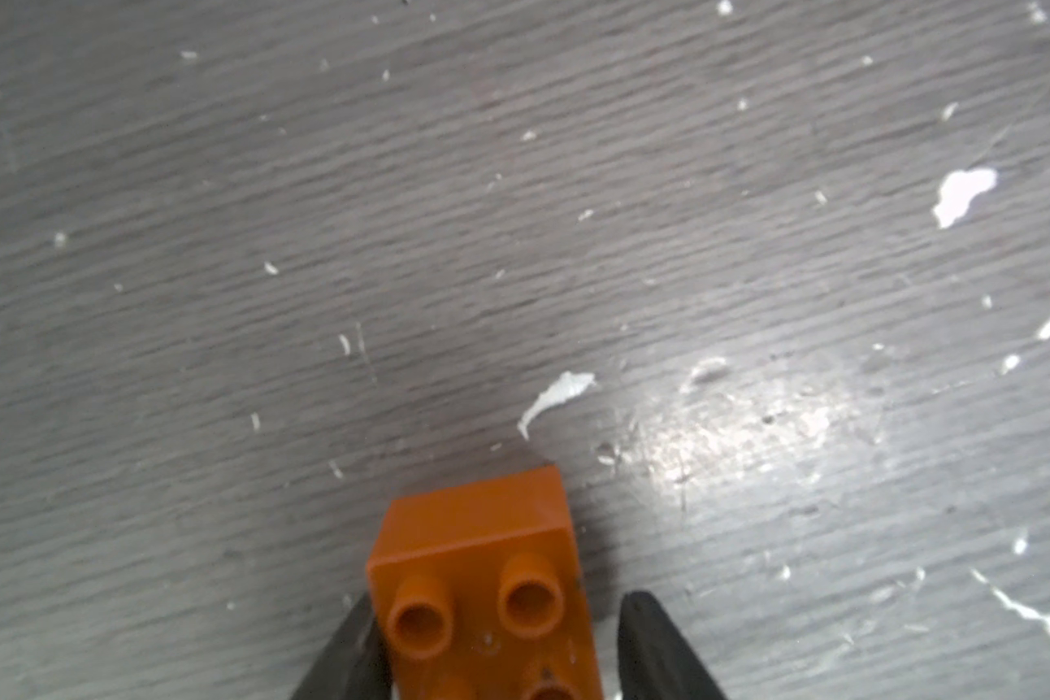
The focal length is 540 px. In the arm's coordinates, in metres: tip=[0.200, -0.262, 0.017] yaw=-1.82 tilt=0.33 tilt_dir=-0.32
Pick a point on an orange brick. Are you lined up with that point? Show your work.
Orange brick: pixel (475, 515)
Going straight down, the gripper lands at: (496, 627)
Error right in the picture ~ -0.004 m
Error up in the picture ~ 0.023 m
Picture right, in the arm's axes = (cos(yaw), sin(yaw)) = (cos(-1.82), sin(-1.82)) = (-0.247, -0.969)
Picture up, in the arm's axes = (-sin(yaw), cos(yaw)) = (0.969, -0.247)
Move = error right * picture right + error up * picture up = -0.004 * (-0.247, -0.969) + 0.023 * (0.969, -0.247) = (0.023, -0.002) m
New position = tip + move = (0.200, -0.262) + (0.023, -0.002) = (0.223, -0.264) m
Length of the move = sqrt(0.023**2 + (-0.002)**2) = 0.023 m
Lined up (within 0.02 m)? 0.023 >= 0.02, so no
